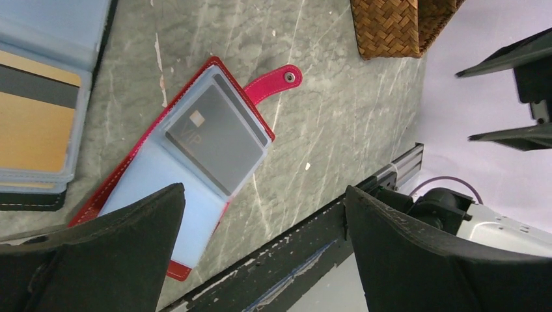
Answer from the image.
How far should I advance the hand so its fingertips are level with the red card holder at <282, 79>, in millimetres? The red card holder at <282, 79>: 129 millimetres.
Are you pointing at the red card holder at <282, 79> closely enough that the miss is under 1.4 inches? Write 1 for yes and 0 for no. 1
